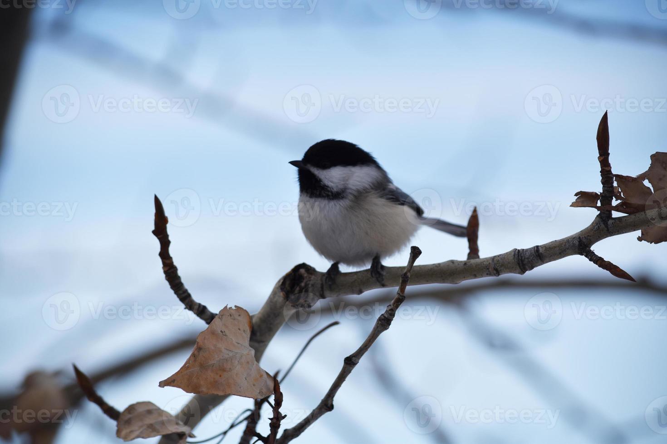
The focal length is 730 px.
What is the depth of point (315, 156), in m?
0.46
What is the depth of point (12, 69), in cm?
39.7
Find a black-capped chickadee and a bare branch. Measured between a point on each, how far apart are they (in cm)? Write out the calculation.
Black-capped chickadee: pixel (356, 208), depth ~ 43.8 cm
Bare branch: pixel (174, 270), depth ~ 33.1 cm
Offset across the image ~ 9.1 cm
Depth offset = 43.8 - 33.1 = 10.7 cm
Straight-line distance = sqrt(offset across the image**2 + depth offset**2) = sqrt(9.1**2 + 10.7**2) = 14.0 cm
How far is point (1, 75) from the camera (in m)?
0.40
